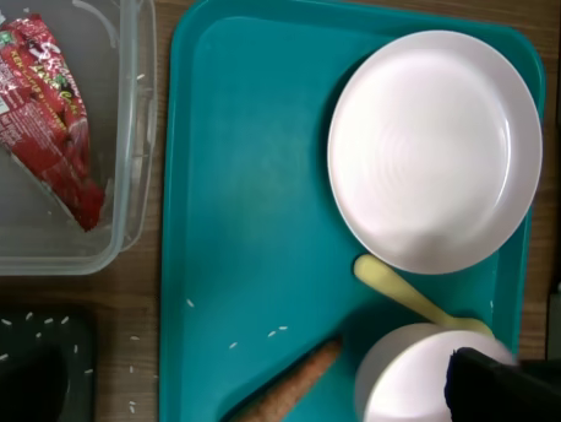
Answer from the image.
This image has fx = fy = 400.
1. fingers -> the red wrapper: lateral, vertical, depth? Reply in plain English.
About 149 millimeters to the left, 31 millimeters up and 189 millimeters forward.
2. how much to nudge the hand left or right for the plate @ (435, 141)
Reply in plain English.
Looks like 145 millimeters to the right.
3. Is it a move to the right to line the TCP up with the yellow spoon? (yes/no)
yes
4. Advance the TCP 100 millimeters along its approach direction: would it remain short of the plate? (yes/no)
yes
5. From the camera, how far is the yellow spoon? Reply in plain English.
It's roughly 317 millimeters from the lens.
